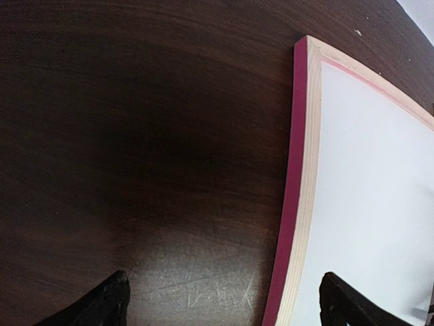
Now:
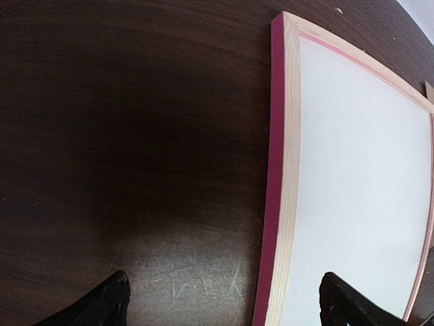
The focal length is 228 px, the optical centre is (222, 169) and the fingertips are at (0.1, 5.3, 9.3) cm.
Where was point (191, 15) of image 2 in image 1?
[219, 35]
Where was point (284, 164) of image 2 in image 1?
[302, 186]
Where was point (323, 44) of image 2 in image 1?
[342, 69]
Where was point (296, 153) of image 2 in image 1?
[313, 177]
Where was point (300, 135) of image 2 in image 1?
[317, 159]
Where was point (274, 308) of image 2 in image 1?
[282, 320]
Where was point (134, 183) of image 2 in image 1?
[158, 198]
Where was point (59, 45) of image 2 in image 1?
[87, 57]
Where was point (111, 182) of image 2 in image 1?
[136, 196]
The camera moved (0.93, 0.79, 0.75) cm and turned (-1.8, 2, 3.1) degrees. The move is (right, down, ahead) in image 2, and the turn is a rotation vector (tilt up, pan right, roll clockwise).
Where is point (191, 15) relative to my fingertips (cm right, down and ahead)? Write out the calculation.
Match in image 1: (219, 35)
Lens distortion: too large to triangulate
Depth: about 14.3 cm
Right of the camera: about -2.3 cm
Down from the camera: about -11.5 cm
From the fingertips = (right, down, depth) - fingertips = (-2.3, -11.5, 14.3) - (0.1, 5.3, 9.3) = (-2.4, -16.8, 5.0) cm
Between the fingers? no
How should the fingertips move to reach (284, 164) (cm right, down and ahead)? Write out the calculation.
Match in image 1: (302, 186)
Lens distortion: too large to triangulate
Depth: about 14.8 cm
Right of the camera = (x - centre x) * depth / focal length = (284 - 222) * 14.8 / 228 = 4.0 cm
Down from the camera = (y - centre y) * depth / focal length = (164 - 169) * 14.8 / 228 = -0.3 cm
From the fingertips = (right, down, depth) - fingertips = (4.0, -0.3, 14.8) - (0.1, 5.3, 9.3) = (3.9, -5.6, 5.5) cm
Between the fingers? no
